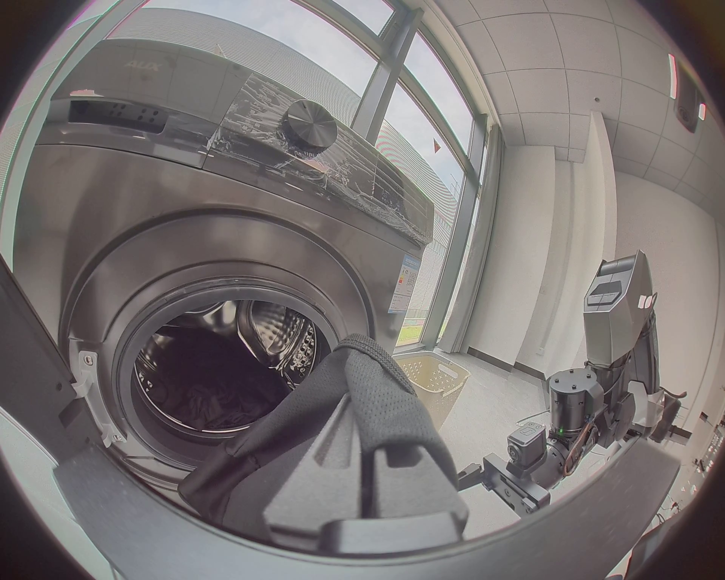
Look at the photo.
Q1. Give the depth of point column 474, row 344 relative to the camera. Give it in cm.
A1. 204 centimetres.

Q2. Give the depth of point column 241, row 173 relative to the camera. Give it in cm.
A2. 14 centimetres.

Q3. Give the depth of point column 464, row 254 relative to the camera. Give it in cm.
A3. 192 centimetres.

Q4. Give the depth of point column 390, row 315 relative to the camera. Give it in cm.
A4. 36 centimetres.

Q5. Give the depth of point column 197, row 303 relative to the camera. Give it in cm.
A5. 15 centimetres.

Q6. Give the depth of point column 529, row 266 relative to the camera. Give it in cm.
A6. 173 centimetres.

